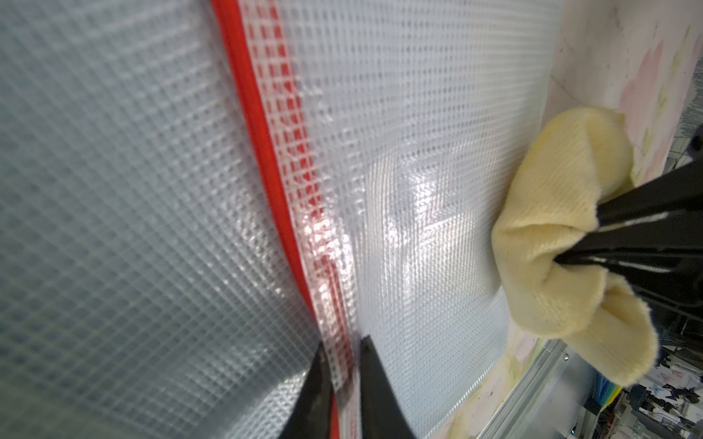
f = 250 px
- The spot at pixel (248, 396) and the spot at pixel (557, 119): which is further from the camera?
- the spot at pixel (557, 119)
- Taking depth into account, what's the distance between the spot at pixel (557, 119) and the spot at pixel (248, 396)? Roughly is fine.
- 175 mm
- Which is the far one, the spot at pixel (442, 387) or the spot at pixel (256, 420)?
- the spot at pixel (442, 387)
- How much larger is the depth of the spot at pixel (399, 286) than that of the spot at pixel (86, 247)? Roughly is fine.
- 60 mm
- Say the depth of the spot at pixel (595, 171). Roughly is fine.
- 116 mm
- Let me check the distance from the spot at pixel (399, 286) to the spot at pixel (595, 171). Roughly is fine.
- 107 mm
